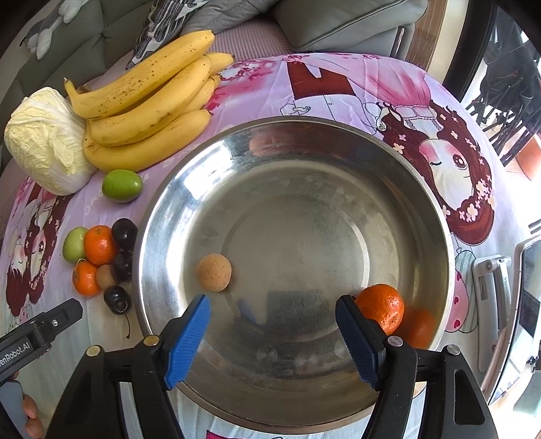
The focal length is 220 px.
Estimate the distance from the camera to the surface at (277, 75). Use m. Digits only. -> 0.265
distance camera the surface at (305, 238)
Use m. Digits only. -> 0.166
Say how much deeper the surface at (403, 75) sits than the surface at (282, 340). Use m. Digits only. -> 0.108
Is the separation between the surface at (289, 225) and the camera under 0.11 metres? Reply YES or NO. -> NO
